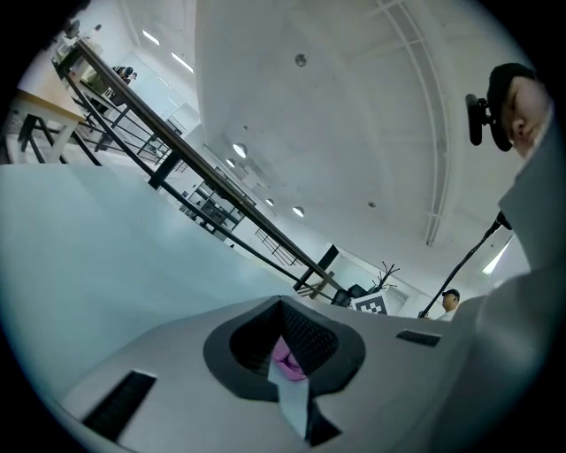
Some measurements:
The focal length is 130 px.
[INFO] viewer distance to the surface at (227, 196): 0.73 m
[INFO] the surface at (323, 108) z distance from camera: 2.03 m
[INFO] distance from camera to the surface at (305, 162): 3.56 m
